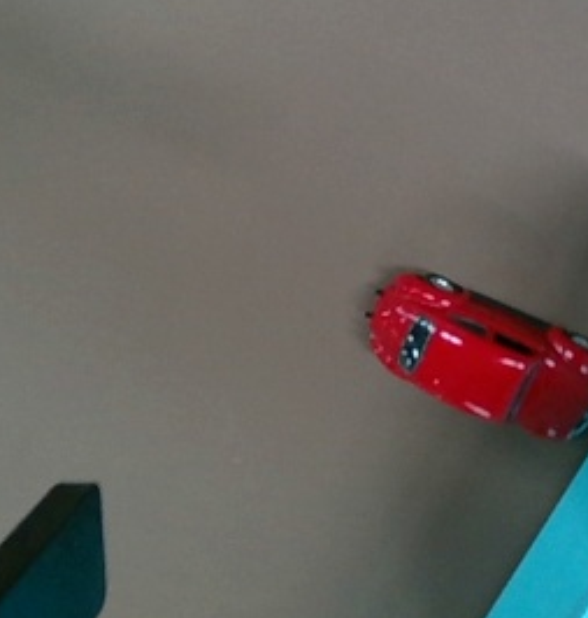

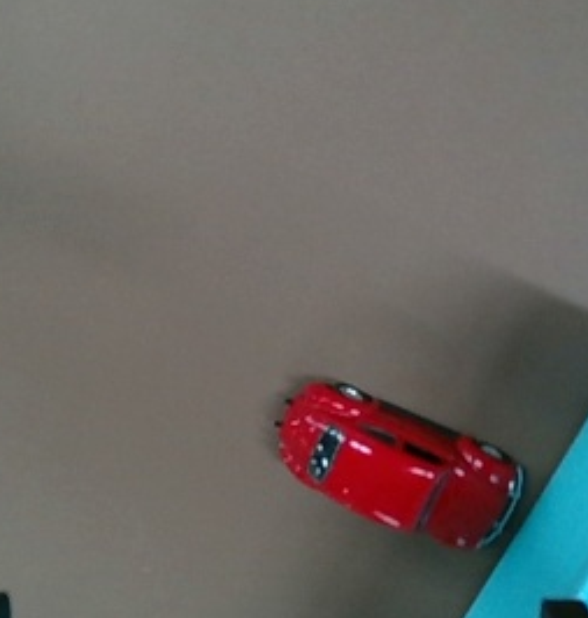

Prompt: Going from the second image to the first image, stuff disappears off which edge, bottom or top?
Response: top

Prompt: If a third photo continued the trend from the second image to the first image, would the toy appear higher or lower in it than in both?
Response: higher

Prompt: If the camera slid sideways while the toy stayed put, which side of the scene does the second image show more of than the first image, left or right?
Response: right

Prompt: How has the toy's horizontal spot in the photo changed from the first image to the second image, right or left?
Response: left

